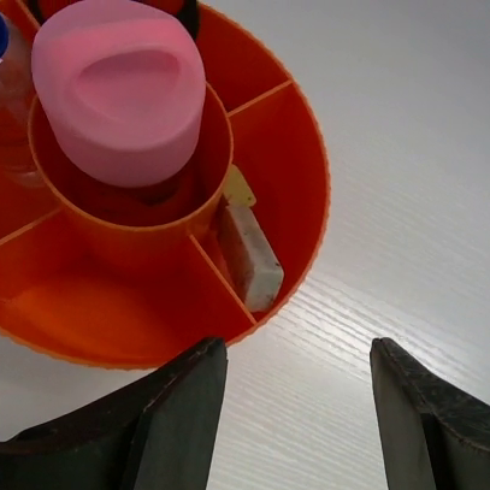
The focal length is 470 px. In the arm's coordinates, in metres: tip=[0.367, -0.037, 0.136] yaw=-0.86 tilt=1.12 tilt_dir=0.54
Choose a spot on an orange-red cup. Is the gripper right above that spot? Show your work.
Orange-red cup: at (136, 229)
Where the gripper would land: (233, 366)
Offset right in the picture ≈ -0.051 m
Offset up in the picture ≈ 0.037 m
Picture right, in the arm's axes = (cos(yaw), sin(yaw)) = (cos(-0.86), sin(-0.86)) = (0.652, -0.758)
Picture up, in the arm's axes = (-sin(yaw), cos(yaw)) = (0.758, 0.652)
Move = offset right × picture right + offset up × picture up = -0.051 × (0.652, -0.758) + 0.037 × (0.758, 0.652) = (-0.005, 0.063) m
New position = tip + move = (0.367, -0.037) + (-0.005, 0.063) = (0.362, 0.026) m
Length of the move = √((-0.005)² + 0.063²) = 0.063 m
Lined up (within 0.02 m)? 0.063 ≥ 0.02, so no
